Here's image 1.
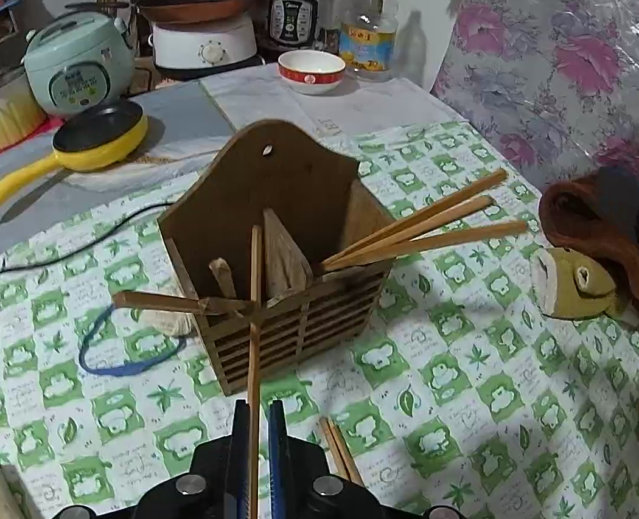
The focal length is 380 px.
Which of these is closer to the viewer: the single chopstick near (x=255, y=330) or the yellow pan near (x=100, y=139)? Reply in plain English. Checking the single chopstick near (x=255, y=330) against the yellow pan near (x=100, y=139), the one with less depth is the single chopstick.
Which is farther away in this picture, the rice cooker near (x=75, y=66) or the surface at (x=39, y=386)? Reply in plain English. Comparing the surface at (x=39, y=386) and the rice cooker near (x=75, y=66), the more distant object is the rice cooker near (x=75, y=66).
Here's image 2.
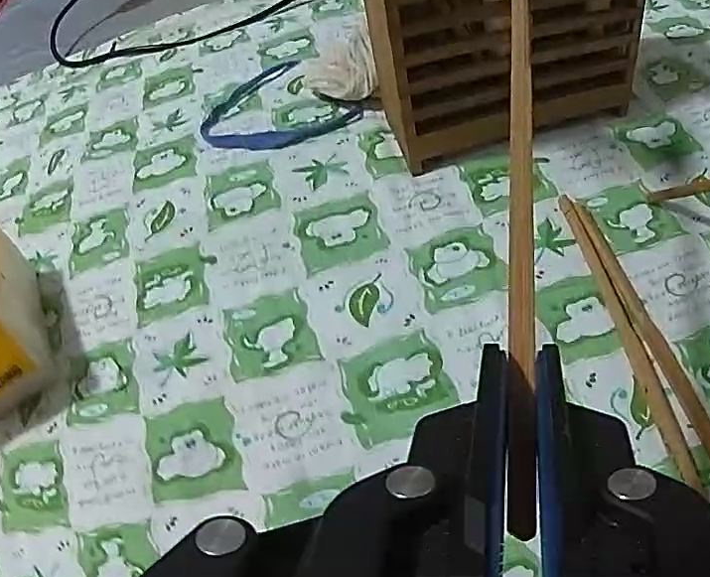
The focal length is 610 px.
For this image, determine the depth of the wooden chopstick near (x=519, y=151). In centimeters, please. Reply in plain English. The wooden chopstick near (x=519, y=151) lies at roughly 15.1 cm from the camera.
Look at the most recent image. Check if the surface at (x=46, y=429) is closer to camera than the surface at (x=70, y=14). yes
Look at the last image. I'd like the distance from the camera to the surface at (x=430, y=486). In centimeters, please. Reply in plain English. The surface at (x=430, y=486) sits 8.2 cm from the camera.
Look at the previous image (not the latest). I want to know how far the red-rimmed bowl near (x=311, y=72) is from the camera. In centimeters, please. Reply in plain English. From the lens, the red-rimmed bowl near (x=311, y=72) is about 58.7 cm away.
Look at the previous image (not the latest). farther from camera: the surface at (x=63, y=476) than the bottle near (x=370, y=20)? no
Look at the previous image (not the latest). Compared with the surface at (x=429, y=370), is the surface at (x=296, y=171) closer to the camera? yes
